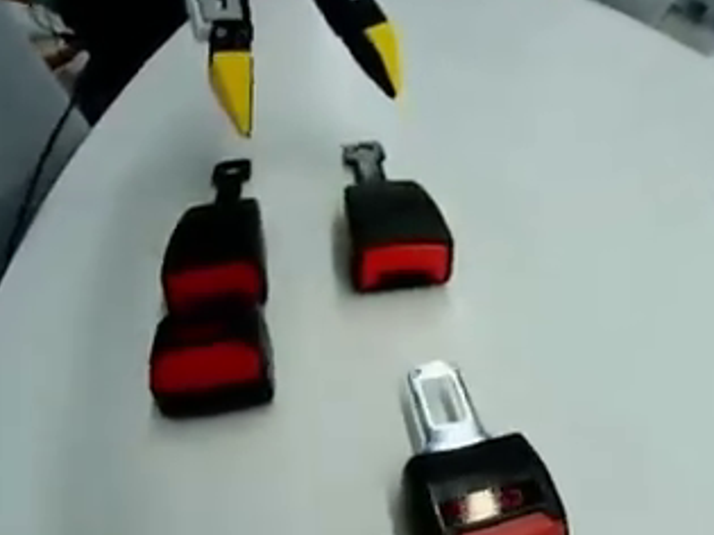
Input: Please report the distance between the lens and the spot at <168, 245>. (Unit: meters) A rough figure will do.
Output: 0.23 m
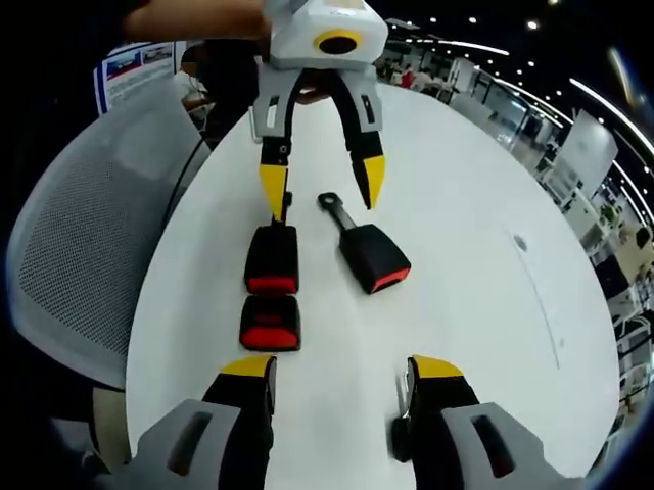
Input: Please report the distance between the lens and the spot at <208, 342>. (Unit: meters) A rough figure will do.
Output: 0.17 m
